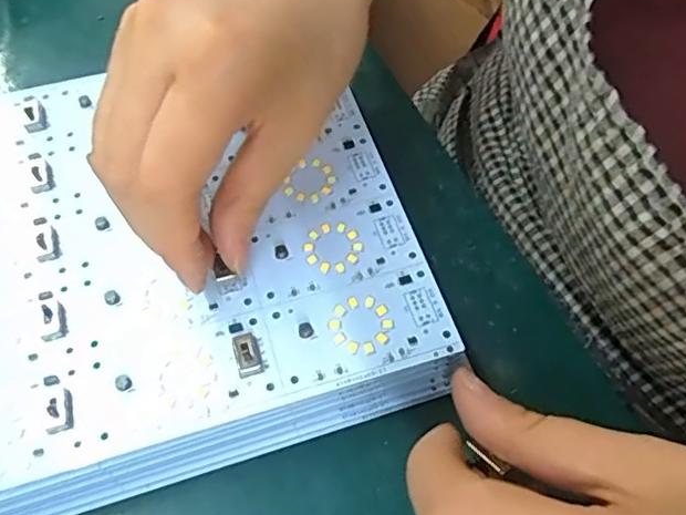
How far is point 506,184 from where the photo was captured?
11.92 inches

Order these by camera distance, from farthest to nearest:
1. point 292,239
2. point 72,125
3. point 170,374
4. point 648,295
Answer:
point 72,125
point 292,239
point 170,374
point 648,295

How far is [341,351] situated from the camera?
0.702 ft

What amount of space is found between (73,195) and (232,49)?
110mm

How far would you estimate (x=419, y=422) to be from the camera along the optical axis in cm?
23.3

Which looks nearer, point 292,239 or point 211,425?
point 211,425

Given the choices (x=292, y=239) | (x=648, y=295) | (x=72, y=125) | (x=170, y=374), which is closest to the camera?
(x=648, y=295)

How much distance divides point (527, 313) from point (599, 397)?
48 mm

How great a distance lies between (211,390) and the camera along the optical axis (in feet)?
0.681

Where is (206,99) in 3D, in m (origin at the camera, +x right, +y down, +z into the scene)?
(-0.037, -0.043, 0.174)

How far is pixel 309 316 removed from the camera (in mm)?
221

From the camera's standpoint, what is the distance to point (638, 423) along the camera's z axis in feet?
0.860

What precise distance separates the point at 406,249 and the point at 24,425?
0.137 m

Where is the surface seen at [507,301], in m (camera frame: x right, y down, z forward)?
(0.065, 0.017, 0.260)

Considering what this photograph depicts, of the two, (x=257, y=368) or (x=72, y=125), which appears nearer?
(x=257, y=368)

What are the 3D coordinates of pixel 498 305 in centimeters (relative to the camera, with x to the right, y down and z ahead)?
(6.1, 1.9, 25.8)

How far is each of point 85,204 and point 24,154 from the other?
0.038 m

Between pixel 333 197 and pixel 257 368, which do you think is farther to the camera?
pixel 333 197

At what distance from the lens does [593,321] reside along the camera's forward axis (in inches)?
10.77

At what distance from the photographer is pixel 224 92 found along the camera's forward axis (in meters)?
0.175

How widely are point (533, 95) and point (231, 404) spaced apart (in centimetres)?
14.0

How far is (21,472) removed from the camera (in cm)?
19.5

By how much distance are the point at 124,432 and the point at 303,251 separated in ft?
0.275
